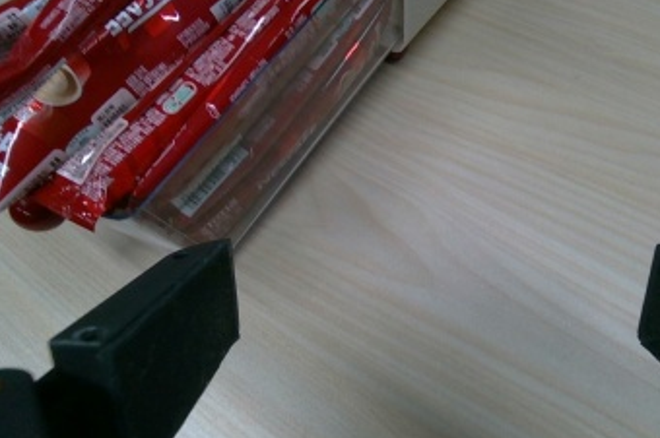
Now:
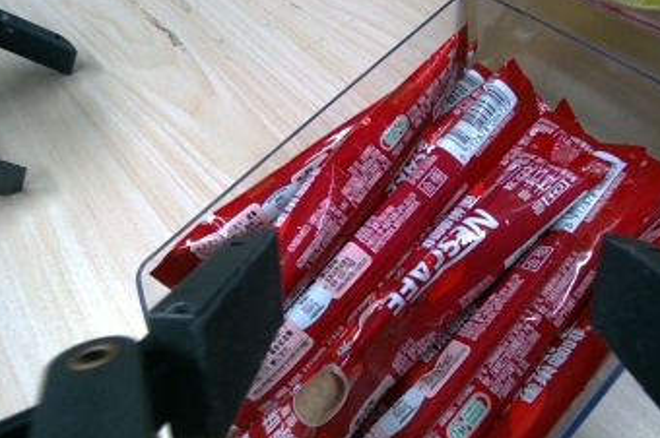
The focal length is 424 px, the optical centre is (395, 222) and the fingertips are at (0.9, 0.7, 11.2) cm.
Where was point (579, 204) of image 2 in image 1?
out of view
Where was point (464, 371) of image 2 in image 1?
[176, 70]
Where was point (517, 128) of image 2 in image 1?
out of view
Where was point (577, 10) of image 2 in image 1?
out of view
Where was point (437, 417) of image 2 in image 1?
[155, 99]
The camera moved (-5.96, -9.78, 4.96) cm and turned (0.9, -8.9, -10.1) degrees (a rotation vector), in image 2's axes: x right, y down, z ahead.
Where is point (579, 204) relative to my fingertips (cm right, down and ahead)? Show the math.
Same point in image 1: out of view, so can't triangulate
Depth ≈ 12.5 cm
Right of the camera = (x − centre x) × depth / focal length = (579 − 395) × 12.5 / 424 = 5.4 cm
Down from the camera = (y − centre y) × depth / focal length = (204 − 222) × 12.5 / 424 = -0.5 cm
From the fingertips = (right, down, depth) − fingertips = (5.4, -0.5, 12.5) − (0.9, 0.7, 11.2) = (4.5, -1.2, 1.3) cm
Is that point where the fingertips would close? no
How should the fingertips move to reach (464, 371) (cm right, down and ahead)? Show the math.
Same point in image 1: (176, 70)
Lens distortion: small
With the camera's turn undone = (176, 70) rotated by (-0.9, 8.9, 10.1) degrees = (281, 58)
Disparity in y = 58 − 371 = -313 px
Pixels from centre = 58 − 222 = -164 px
Depth = (focal length × move down − pixels from centre × move ahead) / disparity = (424 × (-9.78) − (-164) × 4.96) / (-313) = (-4146.72 − (-813.44)) / (-313) = -3333.28 / (-313) = 10.6 cm
Right of the camera = (x − centre x) × depth / focal length = (464 − 395) × 10.6 / 424 = 1.7 cm
Down from the camera = (y − centre y) × depth / focal length = (371 − 222) × 10.6 / 424 = 3.7 cm
From the fingertips = (right, down, depth) − fingertips = (1.7, 3.7, 10.6) − (0.9, 0.7, 11.2) = (0.8, 3.0, -0.6) cm
Is that point where the fingertips would close? no
